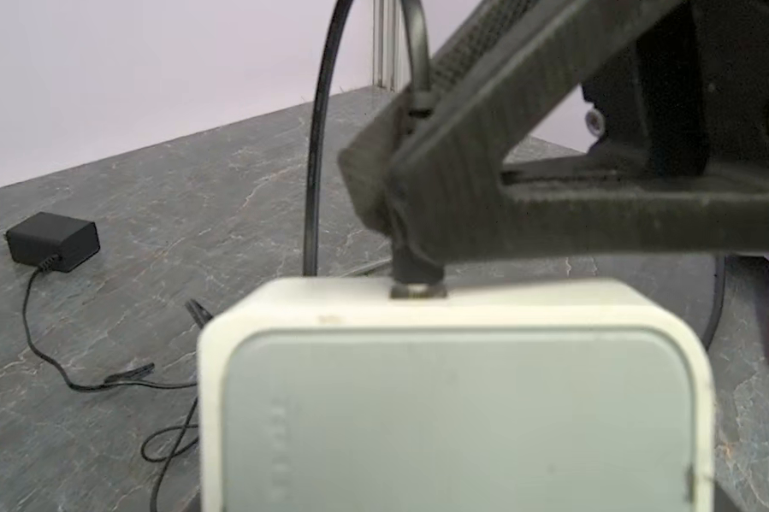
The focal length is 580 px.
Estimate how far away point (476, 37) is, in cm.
9.3
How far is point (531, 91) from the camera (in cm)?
8.0
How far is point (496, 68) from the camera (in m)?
0.080
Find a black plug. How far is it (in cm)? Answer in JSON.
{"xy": [415, 271], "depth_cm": 8.3}
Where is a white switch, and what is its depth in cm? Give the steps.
Position in the image: (459, 483)
Endpoints: (200, 492), (714, 492)
Apparent size = 714 − 200 = 514 px
Actual size ≈ 6.7 cm
Depth = focal length × actual size / apparent size = 580 × 6.7 / 514 = 7.6 cm
